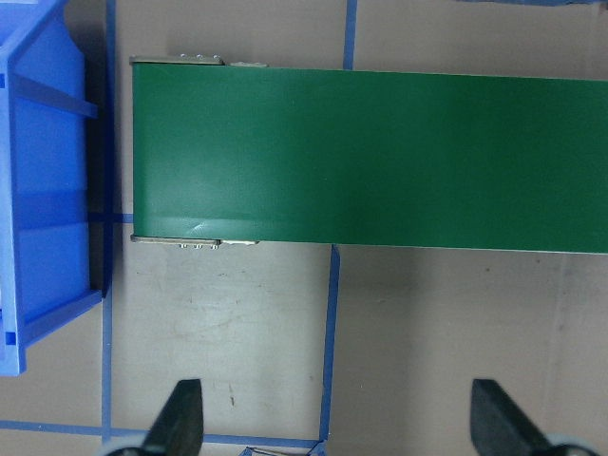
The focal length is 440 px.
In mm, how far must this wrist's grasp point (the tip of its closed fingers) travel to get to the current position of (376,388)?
345

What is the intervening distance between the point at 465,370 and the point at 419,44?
0.346 m

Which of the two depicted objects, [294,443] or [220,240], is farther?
[294,443]

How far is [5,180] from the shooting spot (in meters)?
0.321

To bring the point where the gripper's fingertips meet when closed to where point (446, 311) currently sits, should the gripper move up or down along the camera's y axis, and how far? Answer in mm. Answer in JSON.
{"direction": "down", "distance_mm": 29}

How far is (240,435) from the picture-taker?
1.596 ft

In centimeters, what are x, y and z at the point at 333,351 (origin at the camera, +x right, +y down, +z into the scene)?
(3.0, 13.1, 47.5)

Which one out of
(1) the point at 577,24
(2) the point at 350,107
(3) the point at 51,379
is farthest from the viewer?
(3) the point at 51,379

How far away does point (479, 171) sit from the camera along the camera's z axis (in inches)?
15.24

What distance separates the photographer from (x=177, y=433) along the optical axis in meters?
0.118

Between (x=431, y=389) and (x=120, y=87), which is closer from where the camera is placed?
(x=120, y=87)

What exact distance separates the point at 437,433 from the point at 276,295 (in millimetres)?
234

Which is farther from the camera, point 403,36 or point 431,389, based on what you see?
point 431,389

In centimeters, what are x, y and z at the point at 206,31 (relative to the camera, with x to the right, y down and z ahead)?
(-10.0, -19.8, 44.1)

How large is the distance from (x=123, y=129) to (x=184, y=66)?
0.117 m

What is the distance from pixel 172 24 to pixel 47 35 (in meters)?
0.118

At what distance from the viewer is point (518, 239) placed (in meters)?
0.393

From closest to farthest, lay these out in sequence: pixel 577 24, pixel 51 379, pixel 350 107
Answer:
pixel 350 107, pixel 577 24, pixel 51 379

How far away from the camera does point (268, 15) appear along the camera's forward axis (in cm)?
43.8

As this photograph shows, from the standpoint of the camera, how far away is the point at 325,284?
0.468 meters

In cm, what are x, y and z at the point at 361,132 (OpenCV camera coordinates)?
(4.8, -8.5, 38.4)

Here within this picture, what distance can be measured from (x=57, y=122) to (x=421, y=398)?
45.4 centimetres

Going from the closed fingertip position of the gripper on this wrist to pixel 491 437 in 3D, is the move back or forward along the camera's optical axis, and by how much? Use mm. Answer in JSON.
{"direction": "back", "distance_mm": 31}

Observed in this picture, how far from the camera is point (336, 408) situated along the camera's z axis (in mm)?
482

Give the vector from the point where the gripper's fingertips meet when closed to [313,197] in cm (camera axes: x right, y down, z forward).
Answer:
(-0.7, -8.6, 23.0)

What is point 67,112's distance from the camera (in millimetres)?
394

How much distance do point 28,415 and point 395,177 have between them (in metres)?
0.472
